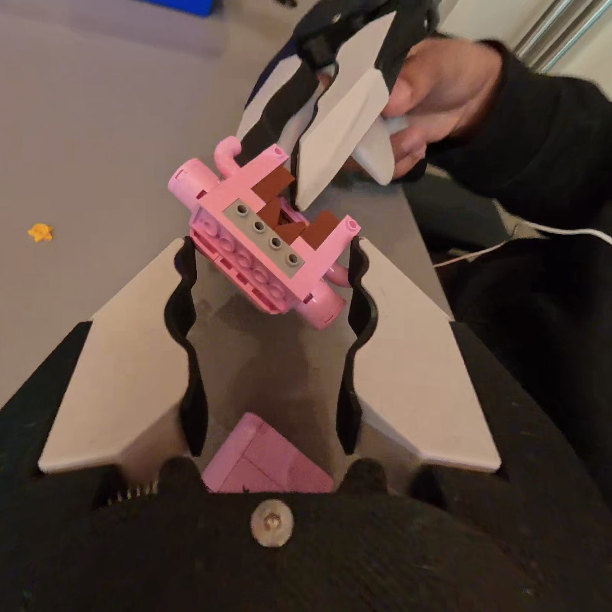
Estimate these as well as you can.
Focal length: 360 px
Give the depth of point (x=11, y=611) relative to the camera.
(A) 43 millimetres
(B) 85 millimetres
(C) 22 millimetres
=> (A) 43 millimetres
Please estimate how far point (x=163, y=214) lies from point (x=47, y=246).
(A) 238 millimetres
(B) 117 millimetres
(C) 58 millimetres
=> (C) 58 millimetres
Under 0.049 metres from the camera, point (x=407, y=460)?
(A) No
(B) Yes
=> (A) No
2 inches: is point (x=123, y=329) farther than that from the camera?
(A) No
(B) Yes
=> (B) Yes
